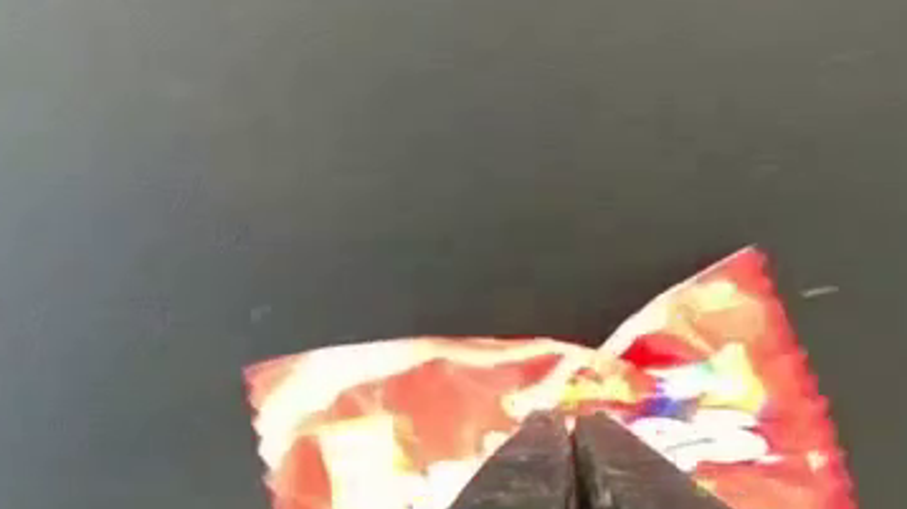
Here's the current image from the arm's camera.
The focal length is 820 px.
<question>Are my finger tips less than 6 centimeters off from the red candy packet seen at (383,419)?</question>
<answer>Yes.</answer>
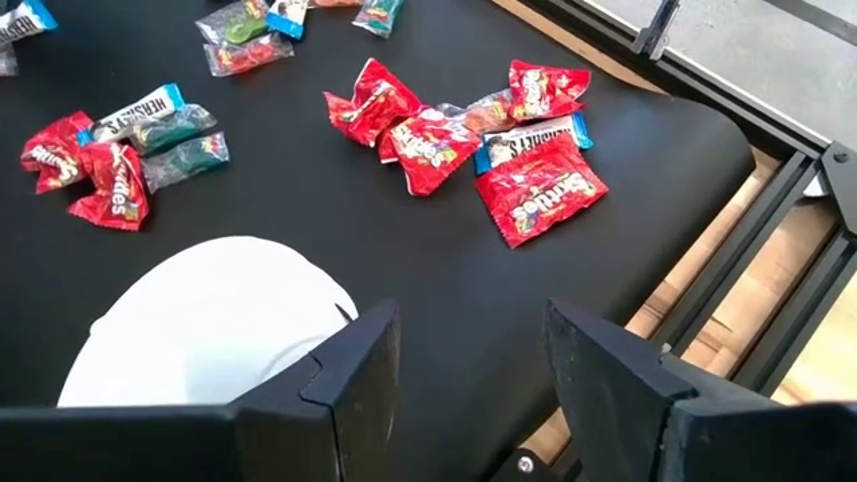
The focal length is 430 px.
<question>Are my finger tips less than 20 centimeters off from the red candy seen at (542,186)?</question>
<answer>No.</answer>
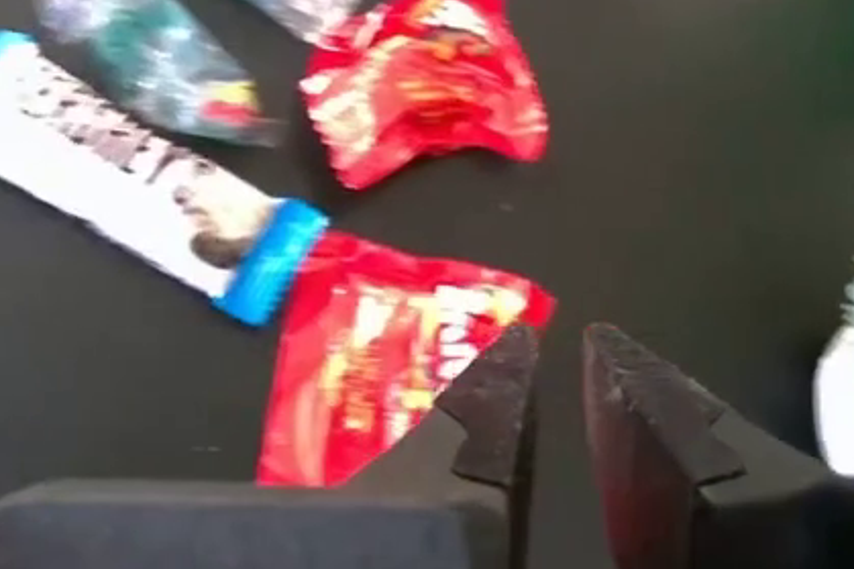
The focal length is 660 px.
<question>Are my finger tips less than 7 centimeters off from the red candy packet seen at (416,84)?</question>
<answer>No.</answer>
